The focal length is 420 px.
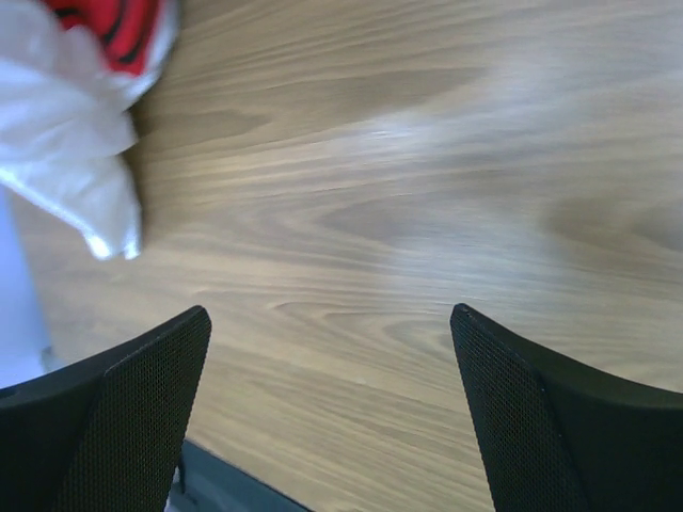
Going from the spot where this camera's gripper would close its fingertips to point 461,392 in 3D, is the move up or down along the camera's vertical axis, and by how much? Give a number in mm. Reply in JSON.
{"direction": "down", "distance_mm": 55}

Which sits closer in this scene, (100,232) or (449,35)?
(449,35)

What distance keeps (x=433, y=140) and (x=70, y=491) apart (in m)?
0.187

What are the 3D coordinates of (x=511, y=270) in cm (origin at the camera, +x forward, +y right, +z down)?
(19.8, 7.9, 0.6)

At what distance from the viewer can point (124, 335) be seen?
1.569 ft

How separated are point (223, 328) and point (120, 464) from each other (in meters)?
0.269

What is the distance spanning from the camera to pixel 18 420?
6.3 cm

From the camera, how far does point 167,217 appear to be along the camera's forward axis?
359 mm

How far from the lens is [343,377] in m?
0.285

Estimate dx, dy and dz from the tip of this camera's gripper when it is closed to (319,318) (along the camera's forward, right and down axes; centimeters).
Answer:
(13.3, -1.1, 2.1)

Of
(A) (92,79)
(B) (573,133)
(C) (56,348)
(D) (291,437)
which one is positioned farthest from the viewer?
(C) (56,348)

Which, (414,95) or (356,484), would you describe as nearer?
(414,95)

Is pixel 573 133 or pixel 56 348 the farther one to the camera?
pixel 56 348

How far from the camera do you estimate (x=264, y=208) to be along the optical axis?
0.936 feet

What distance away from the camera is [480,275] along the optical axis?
20.8cm

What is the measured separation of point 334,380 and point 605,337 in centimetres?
17.0

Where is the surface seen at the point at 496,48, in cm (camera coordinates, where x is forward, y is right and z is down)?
(17.6, 6.4, -8.9)

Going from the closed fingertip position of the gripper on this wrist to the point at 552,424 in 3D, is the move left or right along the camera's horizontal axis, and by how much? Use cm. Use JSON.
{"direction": "right", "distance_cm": 4.4}

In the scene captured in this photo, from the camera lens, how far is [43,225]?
53.8cm

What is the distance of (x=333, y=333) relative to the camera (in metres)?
0.279

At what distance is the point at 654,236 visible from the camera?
161mm

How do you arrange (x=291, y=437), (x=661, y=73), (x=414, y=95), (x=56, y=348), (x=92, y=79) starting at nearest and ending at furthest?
(x=661, y=73)
(x=414, y=95)
(x=92, y=79)
(x=291, y=437)
(x=56, y=348)

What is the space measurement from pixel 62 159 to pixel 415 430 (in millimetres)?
309

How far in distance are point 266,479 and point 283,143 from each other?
0.988 feet

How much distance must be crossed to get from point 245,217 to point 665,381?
253 millimetres

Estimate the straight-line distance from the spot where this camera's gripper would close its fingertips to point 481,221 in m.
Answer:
0.096

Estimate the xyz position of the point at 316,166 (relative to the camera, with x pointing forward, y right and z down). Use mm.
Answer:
(249, -17, -54)
